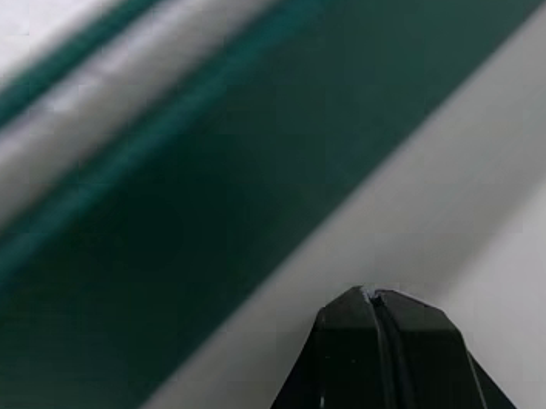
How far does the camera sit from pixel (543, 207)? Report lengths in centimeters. About 10.6 cm
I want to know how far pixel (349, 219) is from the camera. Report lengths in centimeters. About 10.9 cm
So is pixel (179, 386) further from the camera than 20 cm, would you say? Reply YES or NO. NO
